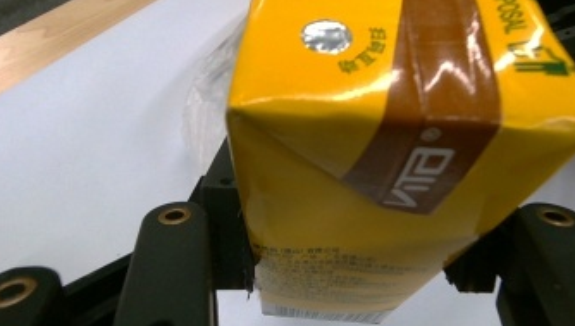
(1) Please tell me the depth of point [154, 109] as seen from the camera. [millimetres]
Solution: 303 mm
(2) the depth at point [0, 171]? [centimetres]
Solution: 25.8 cm
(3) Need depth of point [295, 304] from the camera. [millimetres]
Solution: 117 mm
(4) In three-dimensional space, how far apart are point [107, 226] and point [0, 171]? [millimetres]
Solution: 84 mm
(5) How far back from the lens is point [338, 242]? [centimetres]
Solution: 7.4 cm
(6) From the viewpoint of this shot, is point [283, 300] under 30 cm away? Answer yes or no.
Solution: Yes
